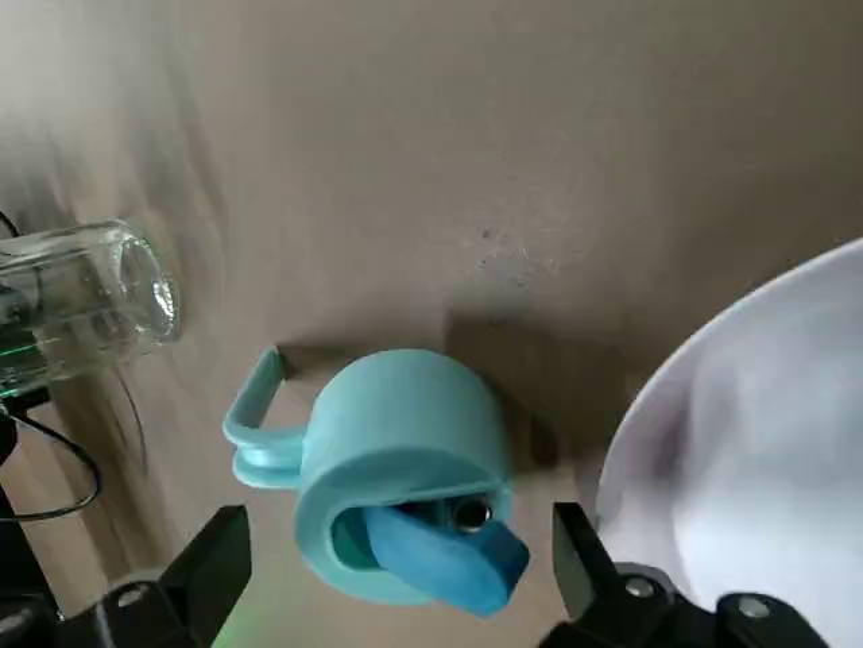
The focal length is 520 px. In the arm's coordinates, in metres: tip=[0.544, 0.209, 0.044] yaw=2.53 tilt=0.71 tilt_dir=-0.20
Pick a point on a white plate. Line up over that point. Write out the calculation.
White plate: at (732, 478)
Where the gripper would land: (404, 509)
Gap right in the image ~ 0.077 m
Gap up in the image ~ 0.026 m
Image right, in the arm's axes = (cos(yaw), sin(yaw)) = (cos(2.53), sin(2.53)) = (-0.819, 0.574)
Image up, in the arm's axes = (-sin(yaw), cos(yaw)) = (-0.574, -0.819)
Move = gap right * image right + gap up * image up = 0.077 * (-0.819, 0.574) + 0.026 * (-0.574, -0.819) = (-0.078, 0.023) m
New position = tip + move = (0.544, 0.209) + (-0.078, 0.023) = (0.466, 0.232) m
Length of the move = sqrt((-0.078)**2 + 0.023**2) = 0.081 m
Lined up before the move (within 0.02 m)? 0.081 >= 0.02, so no
